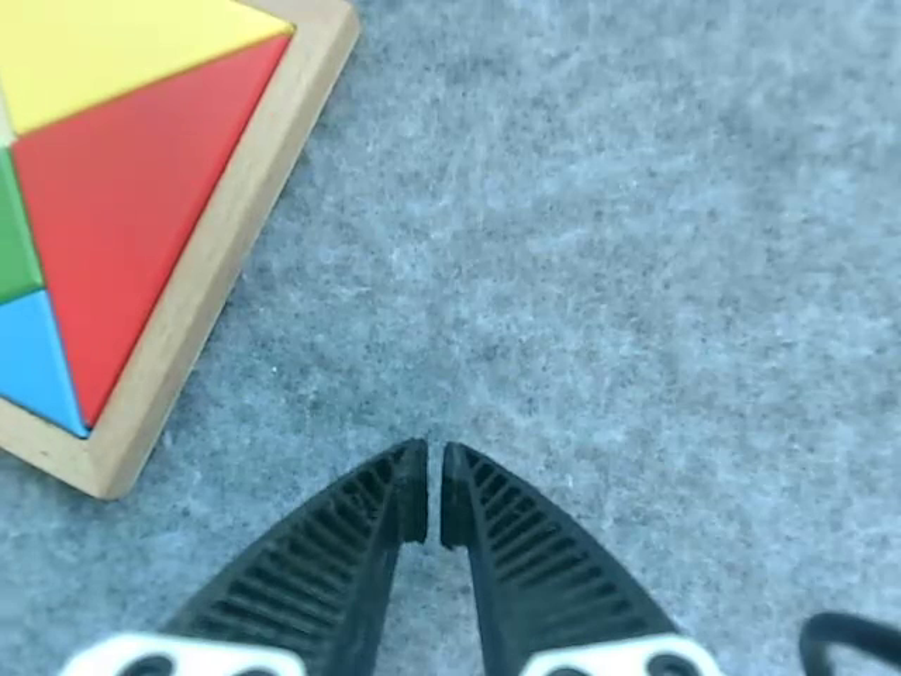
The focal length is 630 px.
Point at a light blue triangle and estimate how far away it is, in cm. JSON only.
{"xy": [35, 379], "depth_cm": 13.5}
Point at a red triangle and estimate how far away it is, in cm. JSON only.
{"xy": [117, 179], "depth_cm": 14.0}
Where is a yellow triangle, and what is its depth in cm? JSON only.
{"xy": [73, 55], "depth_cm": 14.5}
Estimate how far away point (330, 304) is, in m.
0.14
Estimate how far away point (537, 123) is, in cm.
14.6
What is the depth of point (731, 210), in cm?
14.0
